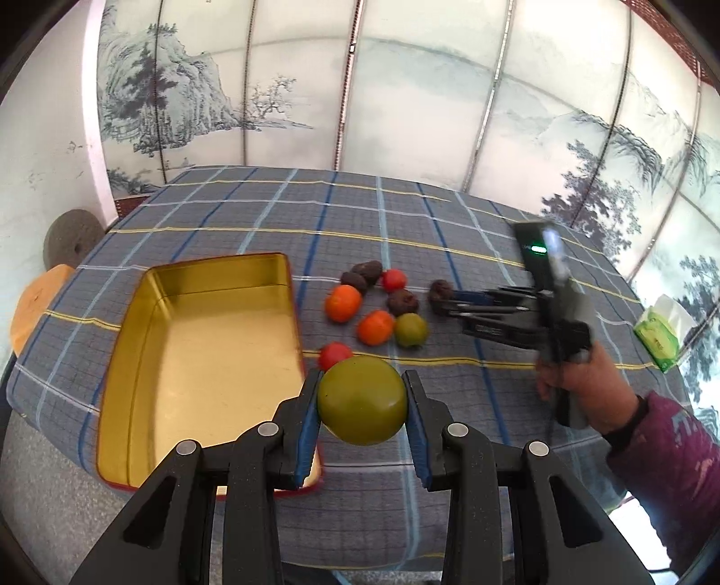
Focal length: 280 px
Question: Give the depth of the grey plaid cloth @ (405, 234) relative to the camera. Use a full sentence.
Answer: The distance between the lens and the grey plaid cloth @ (405, 234) is 44.7 cm.

Question: how far away is the painted folding screen @ (405, 90) from the large green fruit @ (362, 405)
Use a full sentence.
Answer: Going straight from the large green fruit @ (362, 405) to the painted folding screen @ (405, 90) covers 97.4 cm.

Question: What's the camera's distance to the large green fruit @ (362, 405)? Use a full sentence.
Answer: The depth of the large green fruit @ (362, 405) is 9.1 cm.

Question: What depth does the camera see the painted folding screen @ (405, 90) at? Use a full sentence.
Answer: The painted folding screen @ (405, 90) lies at roughly 70.5 cm from the camera.

Question: Work out how far the surface at (426, 255) is from the camera's viewpoint. Use a full sentence.
Answer: The surface at (426, 255) appears at a camera distance of 41.2 cm.

Question: Please determine whether the surface at (231, 249) is closer to the camera than the surface at (589, 285). Yes or no?
Answer: Yes.

Question: I want to know how far the surface at (393, 270) is from the camera. Use a full sentence.
Answer: The z-distance from the camera to the surface at (393, 270) is 32.8 cm.

